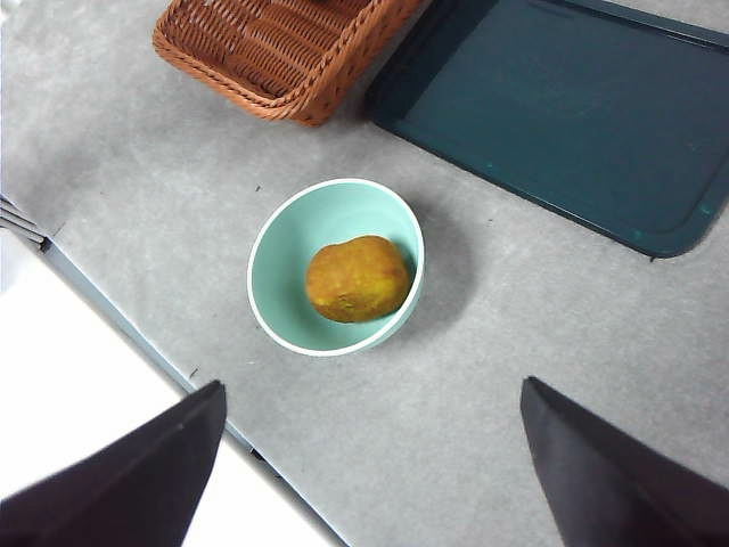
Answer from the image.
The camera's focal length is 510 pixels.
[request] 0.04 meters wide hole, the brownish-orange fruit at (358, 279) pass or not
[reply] Nope.
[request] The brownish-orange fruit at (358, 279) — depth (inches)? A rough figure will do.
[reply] 13 inches.
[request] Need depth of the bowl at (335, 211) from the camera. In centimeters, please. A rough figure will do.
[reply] 36 centimeters.
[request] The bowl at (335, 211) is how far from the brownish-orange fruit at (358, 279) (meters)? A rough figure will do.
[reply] 0.06 meters.
